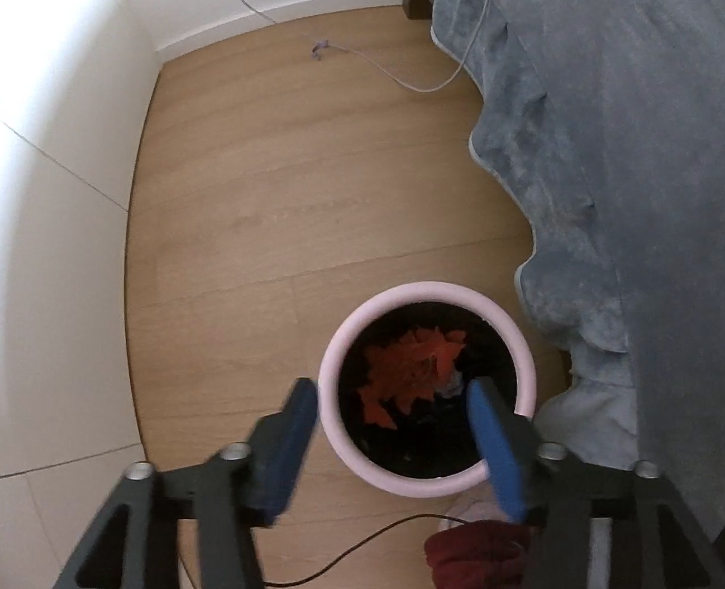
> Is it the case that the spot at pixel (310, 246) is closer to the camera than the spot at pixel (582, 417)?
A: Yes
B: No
B
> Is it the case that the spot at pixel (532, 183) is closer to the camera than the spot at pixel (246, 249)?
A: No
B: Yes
B
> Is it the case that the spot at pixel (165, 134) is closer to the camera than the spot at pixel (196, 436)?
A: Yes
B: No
B
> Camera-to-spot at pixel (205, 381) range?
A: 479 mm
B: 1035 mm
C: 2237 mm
A
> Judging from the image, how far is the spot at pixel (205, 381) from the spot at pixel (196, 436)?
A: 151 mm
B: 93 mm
B
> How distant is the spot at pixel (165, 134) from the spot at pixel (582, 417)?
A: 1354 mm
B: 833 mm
B
